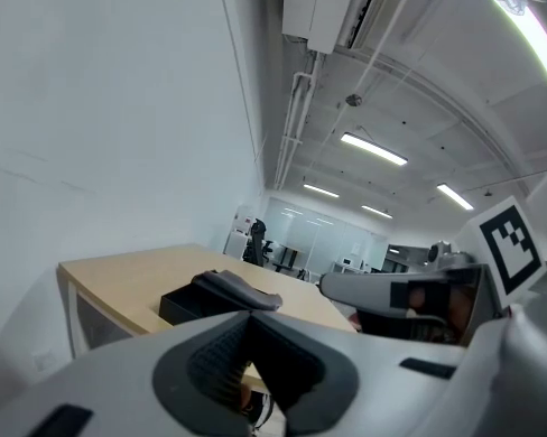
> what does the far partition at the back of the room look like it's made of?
glass
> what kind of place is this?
it's an indoor room with white walls, a high white ceiling and a light wood-coloured table.
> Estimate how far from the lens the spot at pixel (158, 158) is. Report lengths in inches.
Roughly 24.0 in.
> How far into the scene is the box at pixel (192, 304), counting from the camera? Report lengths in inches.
Roughly 15.7 in.
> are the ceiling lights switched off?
no, they're on
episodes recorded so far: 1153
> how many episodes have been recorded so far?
1153 episodes
